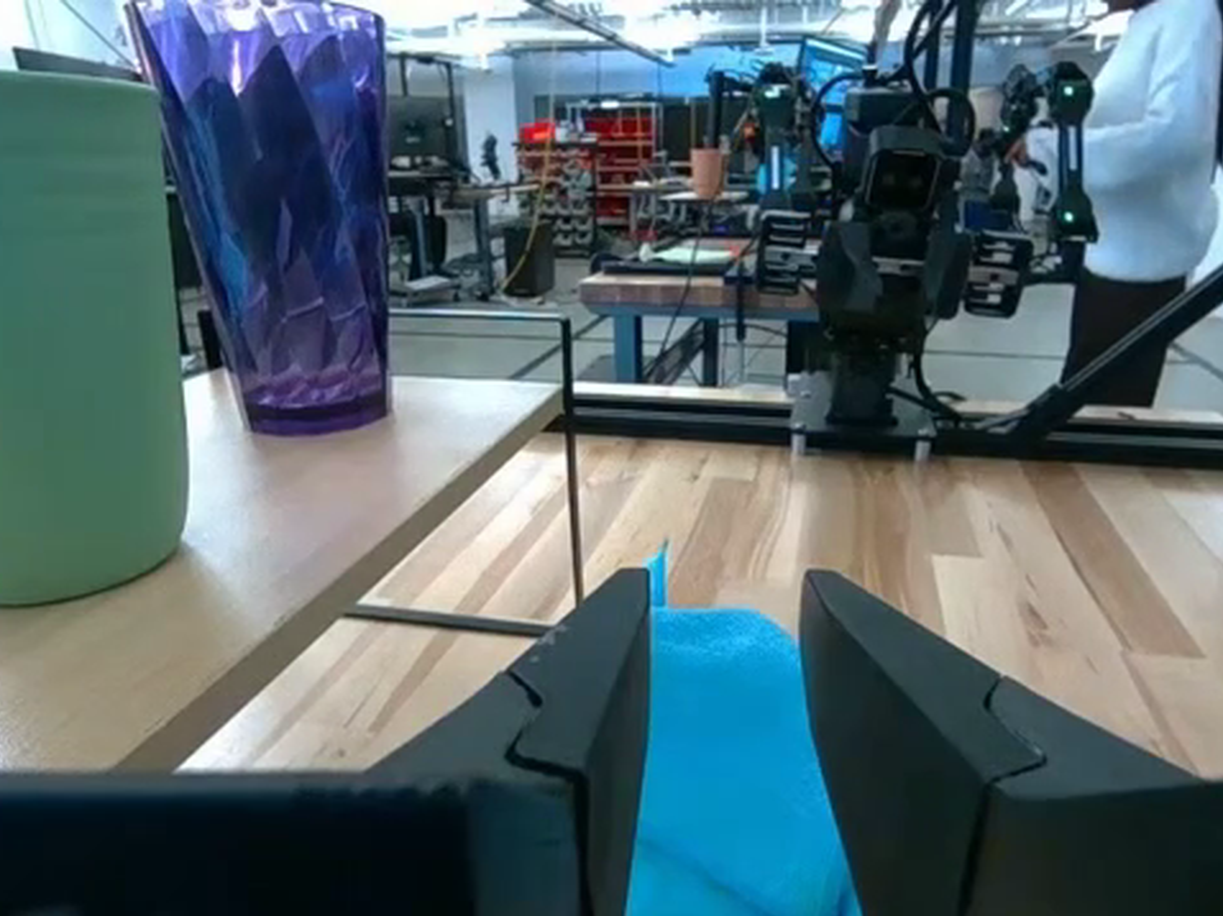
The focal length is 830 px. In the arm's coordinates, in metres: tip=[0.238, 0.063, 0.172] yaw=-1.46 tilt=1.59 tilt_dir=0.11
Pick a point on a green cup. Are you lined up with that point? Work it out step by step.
Green cup: at (11, 410)
Going straight down, the gripper lands: below the image
Gap right in the image ≈ -0.158 m
Gap up in the image ≈ 0.083 m
Image right, in the arm's axes = (cos(yaw), sin(yaw)) = (cos(-1.46), sin(-1.46)) = (0.111, -0.994)
Image up, in the arm's axes = (-sin(yaw), cos(yaw)) = (0.994, 0.111)
Move = gap right × image right + gap up × image up = -0.158 × (0.111, -0.994) + 0.083 × (0.994, 0.111) = (0.065, 0.166) m
Target = tip + move = (0.238, 0.063) + (0.065, 0.166) = (0.303, 0.229) m
Length of the move = √(0.065² + 0.166²) = 0.178 m
Lined up (within 0.02 m)? 0.178 ≥ 0.02, so no
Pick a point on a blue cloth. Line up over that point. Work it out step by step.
Blue cloth: at (740, 858)
Going straight down, the gripper lands: below the image
Gap right in the image ≈ 0.014 m
Gap up in the image ≈ 0.132 m
Image right, in the arm's axes = (cos(yaw), sin(yaw)) = (cos(-1.46), sin(-1.46)) = (0.111, -0.994)
Image up, in the arm's axes = (-sin(yaw), cos(yaw)) = (0.994, 0.111)
Move = gap right × image right + gap up × image up = 0.014 × (0.111, -0.994) + 0.132 × (0.994, 0.111) = (0.133, 0.001) m
Target = tip + move = (0.238, 0.063) + (0.133, 0.001) = (0.371, 0.064) m
Length of the move = √(0.133² + 0.001²) = 0.133 m
Lined up before moving (within 0.02 m)? 0.133 ≥ 0.02, so no
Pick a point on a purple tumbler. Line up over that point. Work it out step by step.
Purple tumbler: at (262, 67)
Going straight down, the gripper lands: below the image
Gap right in the image ≈ -0.149 m
Gap up in the image ≈ 0.220 m
Image right, in the arm's axes = (cos(yaw), sin(yaw)) = (cos(-1.46), sin(-1.46)) = (0.111, -0.994)
Image up, in the arm's axes = (-sin(yaw), cos(yaw)) = (0.994, 0.111)
Move = gap right × image right + gap up × image up = -0.149 × (0.111, -0.994) + 0.220 × (0.994, 0.111) = (0.202, 0.173) m
Target = tip + move = (0.238, 0.063) + (0.202, 0.173) = (0.440, 0.236) m
Length of the move = √(0.202² + 0.173²) = 0.266 m
Lined up before moving (within 0.02 m)? 0.266 ≥ 0.02, so no
